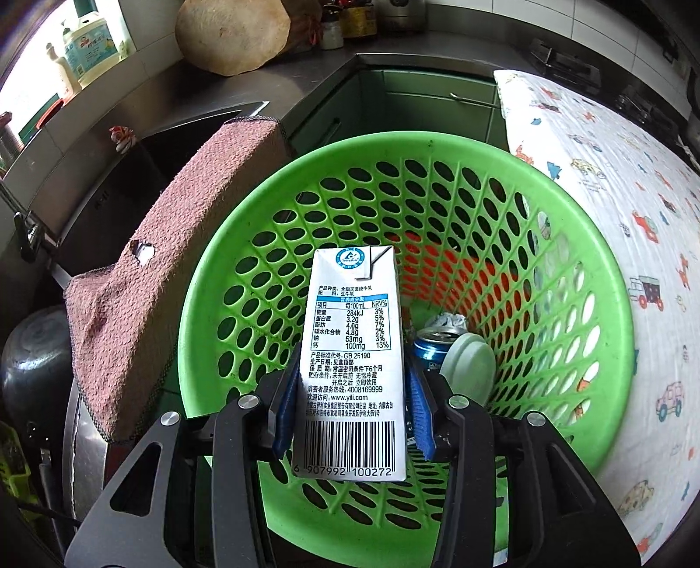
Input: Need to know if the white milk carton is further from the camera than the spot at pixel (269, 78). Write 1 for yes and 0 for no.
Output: 0
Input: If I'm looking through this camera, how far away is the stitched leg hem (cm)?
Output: can't see any stitched leg hem
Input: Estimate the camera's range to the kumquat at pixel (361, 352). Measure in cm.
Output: not visible
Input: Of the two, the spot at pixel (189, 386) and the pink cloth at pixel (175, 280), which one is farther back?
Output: pink cloth at pixel (175, 280)
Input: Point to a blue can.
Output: (431, 350)
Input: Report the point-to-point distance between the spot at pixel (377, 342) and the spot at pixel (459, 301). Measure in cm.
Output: 23.4
